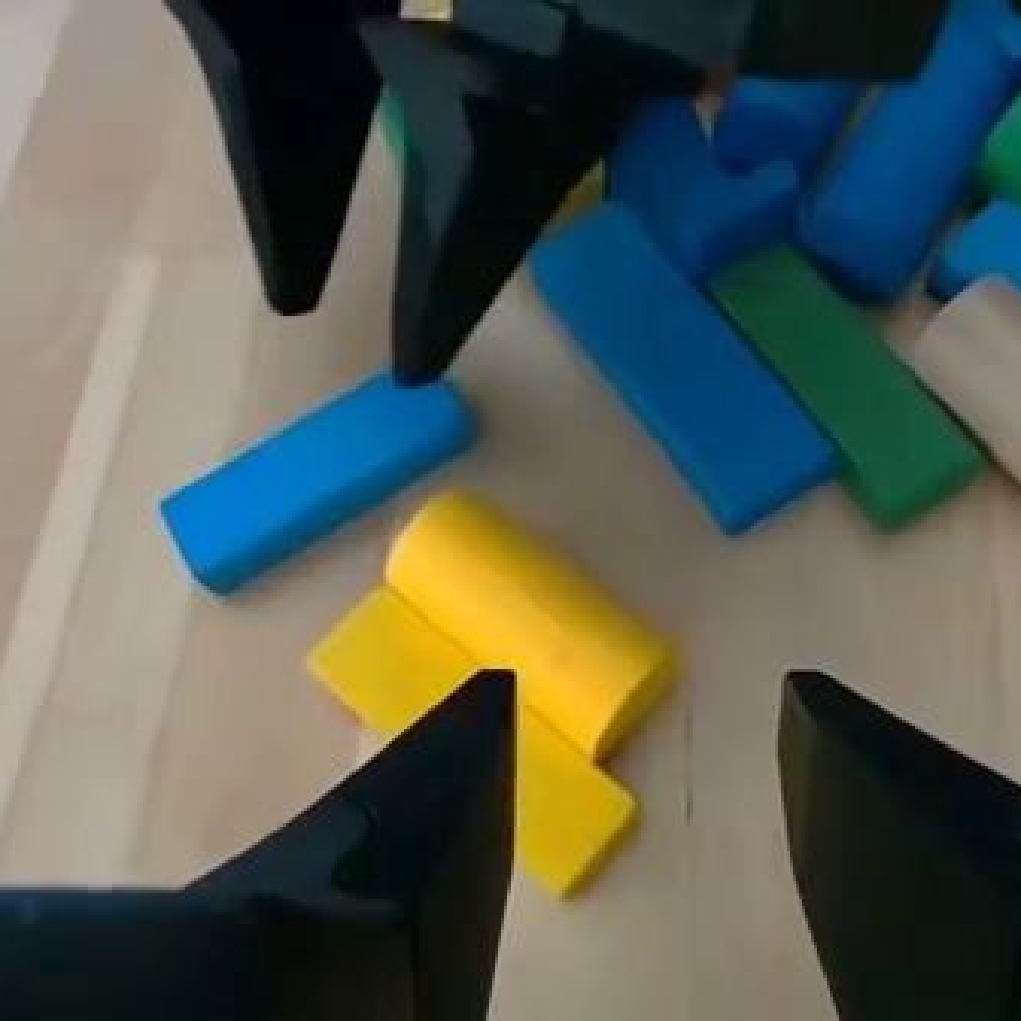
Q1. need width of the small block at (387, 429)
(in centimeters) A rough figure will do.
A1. Maybe 3 centimeters.

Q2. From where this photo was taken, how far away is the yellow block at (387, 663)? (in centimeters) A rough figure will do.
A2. About 21 centimeters from the camera.

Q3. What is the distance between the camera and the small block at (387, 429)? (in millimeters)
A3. Approximately 237 millimeters.

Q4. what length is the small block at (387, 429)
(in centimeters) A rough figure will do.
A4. Estimated 7 centimeters.

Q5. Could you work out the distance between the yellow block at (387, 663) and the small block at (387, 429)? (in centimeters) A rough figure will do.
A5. Approximately 6 centimeters.

